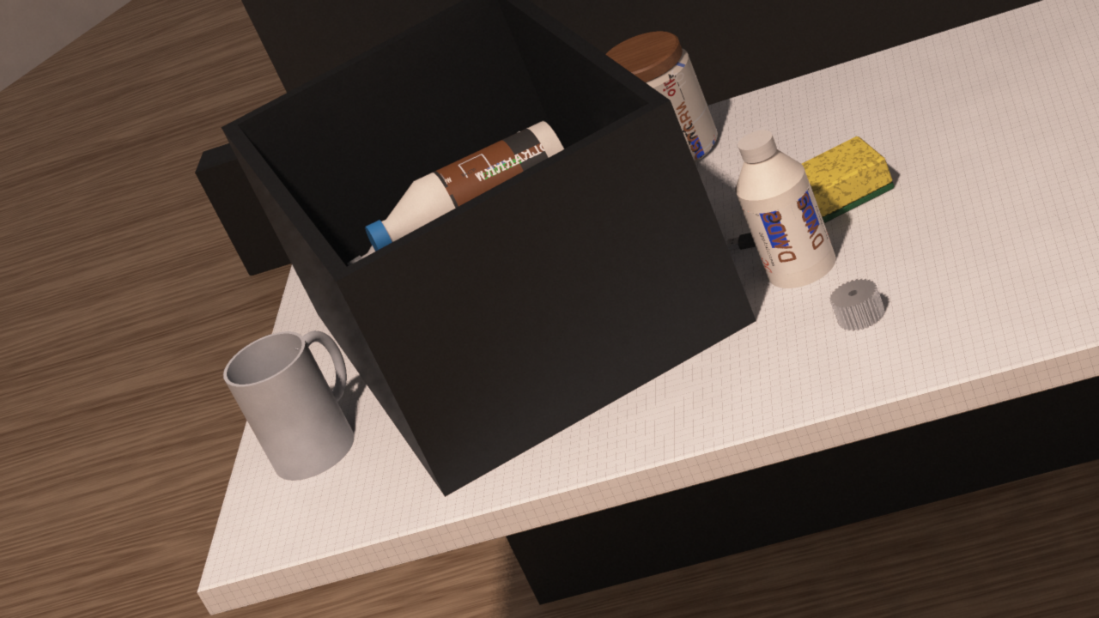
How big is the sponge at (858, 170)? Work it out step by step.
Real span ≈ 6.9 cm
Edges: (813, 193), (883, 158)
Span in pixels = sqrt((883 - 813)^2 + (193 - 158)^2) = 78 px
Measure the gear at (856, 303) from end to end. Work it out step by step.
Real span ≈ 4.1 cm
Edges: (849, 282), (865, 327)
Span in pixels = sqrt((865 - 849)^2 + (327 - 282)^2) = 48 px
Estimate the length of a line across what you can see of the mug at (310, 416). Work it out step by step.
Real span ≈ 12.7 cm
Edges: (266, 336), (336, 462)
Span in pixels = sqrt((336 - 266)^2 + (462 - 336)^2) = 144 px
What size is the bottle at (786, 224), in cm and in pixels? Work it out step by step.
Real span ≈ 13.9 cm
Edges: (752, 132), (808, 283)
Span in pixels = sqrt((808 - 752)^2 + (283 - 132)^2) = 161 px
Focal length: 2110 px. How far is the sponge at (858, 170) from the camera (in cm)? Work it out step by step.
Depth = focal length * real span / span in pixels = 2110 * 6.9 / 78 = 186.7 cm
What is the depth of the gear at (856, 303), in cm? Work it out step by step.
Depth = focal length * real span / span in pixels = 2110 * 4.1 / 48 = 180.2 cm
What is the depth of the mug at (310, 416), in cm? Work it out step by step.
Depth = focal length * real span / span in pixels = 2110 * 12.7 / 144 = 186.1 cm
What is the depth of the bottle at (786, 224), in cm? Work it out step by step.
Depth = focal length * real span / span in pixels = 2110 * 13.9 / 161 = 182.2 cm
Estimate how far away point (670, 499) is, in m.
2.642
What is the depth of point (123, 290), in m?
4.007
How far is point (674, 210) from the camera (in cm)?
170.4
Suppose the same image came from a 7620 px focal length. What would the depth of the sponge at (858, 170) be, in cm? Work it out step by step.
Depth = focal length * real span / span in pixels = 7620 * 6.9 / 78 = 674.1 cm
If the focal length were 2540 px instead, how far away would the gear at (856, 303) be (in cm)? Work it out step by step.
Depth = focal length * real span / span in pixels = 2540 * 4.1 / 48 = 217.0 cm
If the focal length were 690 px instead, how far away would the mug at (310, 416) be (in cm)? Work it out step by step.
Depth = focal length * real span / span in pixels = 690 * 12.7 / 144 = 60.9 cm
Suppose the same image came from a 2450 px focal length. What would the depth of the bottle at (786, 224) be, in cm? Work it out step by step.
Depth = focal length * real span / span in pixels = 2450 * 13.9 / 161 = 211.5 cm
